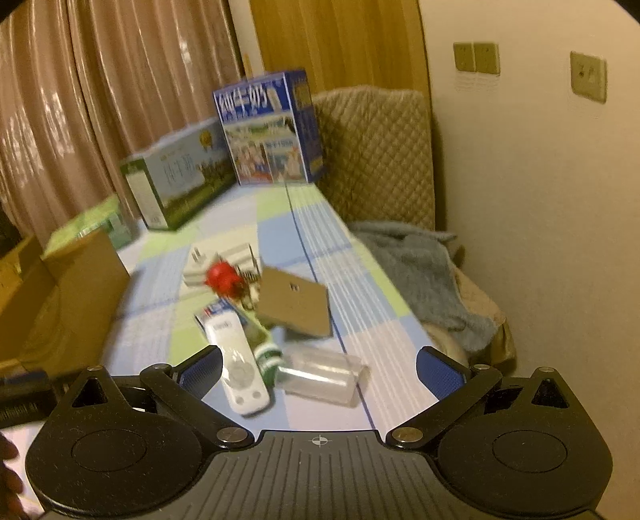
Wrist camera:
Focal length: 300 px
**Question:** Give me the range from the camera to point (364, 391). Use a full sentence.
**Answer:** The distance from the camera to point (364, 391) is 11.1 inches.

**Question:** Find the distance between point (196, 229) and point (246, 116). Use a full sentence.
**Answer:** The segment joining point (196, 229) and point (246, 116) has a length of 11.7 inches.

**Question:** dist point (364, 391) to point (100, 378)? Use a full sentence.
**Answer:** The distance from point (364, 391) to point (100, 378) is 10.0 inches.

**Question:** From the camera, how far is point (221, 239)? Use a full sentence.
**Answer:** The distance from the camera to point (221, 239) comes out to 22.9 inches.

**Question:** Compute the depth of point (100, 378) in camera coordinates. Use a full sentence.
**Answer:** Seen from the camera, point (100, 378) lies at a depth of 2.6 inches.

